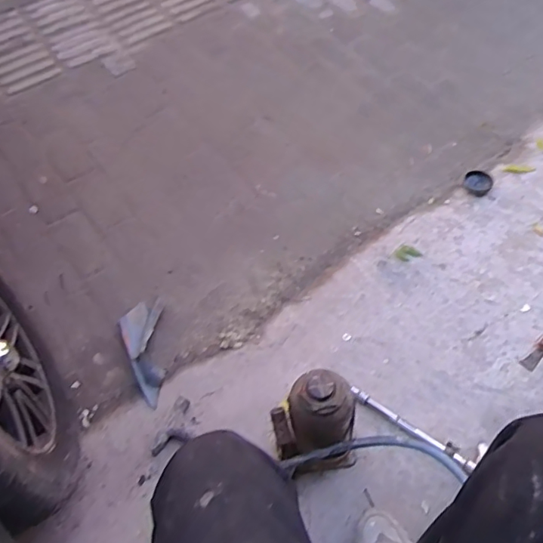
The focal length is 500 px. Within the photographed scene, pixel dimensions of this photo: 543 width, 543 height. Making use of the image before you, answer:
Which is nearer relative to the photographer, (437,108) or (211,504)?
(211,504)

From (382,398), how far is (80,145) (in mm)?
1074

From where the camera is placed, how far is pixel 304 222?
1317 mm

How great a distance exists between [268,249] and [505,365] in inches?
24.03

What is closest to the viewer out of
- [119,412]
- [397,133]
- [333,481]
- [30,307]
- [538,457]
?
[538,457]

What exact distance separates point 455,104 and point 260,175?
650 mm

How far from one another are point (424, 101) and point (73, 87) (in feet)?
3.509

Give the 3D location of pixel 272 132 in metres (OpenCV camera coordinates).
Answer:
(0.003, -0.414, 1.492)

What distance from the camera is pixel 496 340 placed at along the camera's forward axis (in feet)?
3.539

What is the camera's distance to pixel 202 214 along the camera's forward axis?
132.7 centimetres

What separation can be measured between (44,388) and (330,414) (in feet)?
1.945

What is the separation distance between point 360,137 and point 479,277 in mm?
553

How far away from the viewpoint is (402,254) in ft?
4.086

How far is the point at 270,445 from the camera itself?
99.7cm

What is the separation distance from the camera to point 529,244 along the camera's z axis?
1218 mm

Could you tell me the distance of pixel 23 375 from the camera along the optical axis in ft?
3.272

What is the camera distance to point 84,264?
4.137ft

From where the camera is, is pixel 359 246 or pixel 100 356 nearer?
pixel 100 356

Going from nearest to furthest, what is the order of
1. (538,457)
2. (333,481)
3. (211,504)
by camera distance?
(538,457), (211,504), (333,481)

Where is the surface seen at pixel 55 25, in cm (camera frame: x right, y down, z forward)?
(-70.3, -80.2, 165.1)

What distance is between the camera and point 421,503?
2.935 feet

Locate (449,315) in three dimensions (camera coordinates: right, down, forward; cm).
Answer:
(40.8, 10.0, 113.4)

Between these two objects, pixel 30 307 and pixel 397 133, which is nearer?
pixel 30 307
